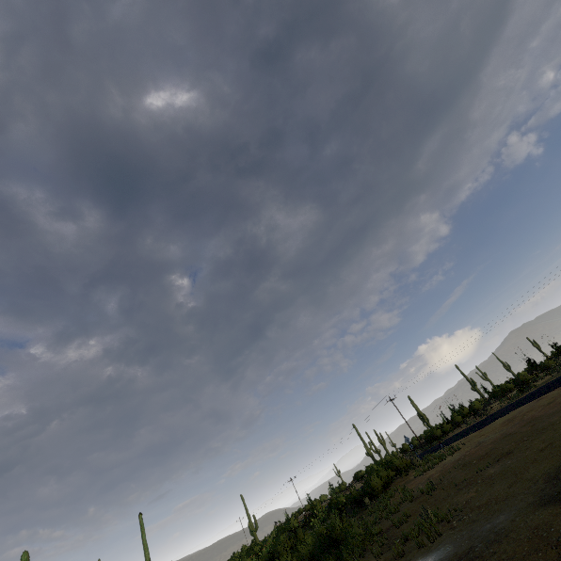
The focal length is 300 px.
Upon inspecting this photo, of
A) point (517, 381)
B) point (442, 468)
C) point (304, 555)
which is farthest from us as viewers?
point (517, 381)

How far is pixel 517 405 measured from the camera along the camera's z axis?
26.2 metres

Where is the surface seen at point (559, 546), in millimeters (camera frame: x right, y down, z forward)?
(5253, 5011, 5557)

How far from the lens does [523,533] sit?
6.58m

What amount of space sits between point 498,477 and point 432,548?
476 cm

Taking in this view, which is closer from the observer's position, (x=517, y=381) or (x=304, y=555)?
(x=304, y=555)

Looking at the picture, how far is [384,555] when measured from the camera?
11.5 m

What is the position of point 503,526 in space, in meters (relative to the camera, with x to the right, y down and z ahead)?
(5.64, 6.25, 7.49)

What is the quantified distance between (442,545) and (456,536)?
470mm

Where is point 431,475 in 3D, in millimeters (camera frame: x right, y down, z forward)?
(10341, 13384, 20285)

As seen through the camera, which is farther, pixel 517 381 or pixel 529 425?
pixel 517 381

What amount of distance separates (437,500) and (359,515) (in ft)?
42.5

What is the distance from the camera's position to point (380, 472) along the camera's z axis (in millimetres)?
25842

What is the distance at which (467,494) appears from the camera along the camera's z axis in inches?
476

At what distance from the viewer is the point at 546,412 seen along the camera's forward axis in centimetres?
1704

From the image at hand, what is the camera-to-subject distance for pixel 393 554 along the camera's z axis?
1086 centimetres

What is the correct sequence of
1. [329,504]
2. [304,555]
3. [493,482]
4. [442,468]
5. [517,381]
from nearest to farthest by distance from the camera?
[493,482], [304,555], [442,468], [329,504], [517,381]

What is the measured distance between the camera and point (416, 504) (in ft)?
52.3

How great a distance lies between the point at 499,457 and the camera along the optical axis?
47.2ft

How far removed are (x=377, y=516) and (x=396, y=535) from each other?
5.05 m

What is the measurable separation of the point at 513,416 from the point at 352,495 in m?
14.9

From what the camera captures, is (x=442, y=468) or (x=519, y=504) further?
(x=442, y=468)

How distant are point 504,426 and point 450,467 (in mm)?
5014
